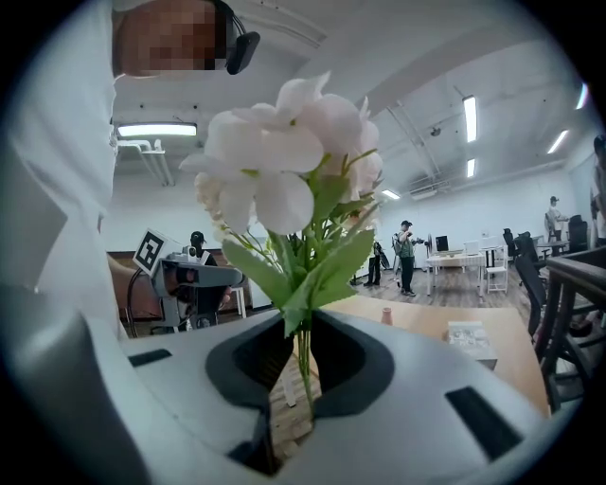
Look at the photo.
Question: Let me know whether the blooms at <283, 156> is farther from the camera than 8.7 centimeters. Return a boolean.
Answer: False

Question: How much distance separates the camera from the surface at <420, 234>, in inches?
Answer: Approx. 174.4 inches.

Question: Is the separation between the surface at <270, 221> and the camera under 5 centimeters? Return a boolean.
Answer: False

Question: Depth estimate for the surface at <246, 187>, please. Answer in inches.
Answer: Approx. 2.8 inches.

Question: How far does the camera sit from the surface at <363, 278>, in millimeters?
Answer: Approx. 4569 millimeters.

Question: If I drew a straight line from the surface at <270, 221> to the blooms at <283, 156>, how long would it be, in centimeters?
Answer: Approx. 3.4 centimeters.

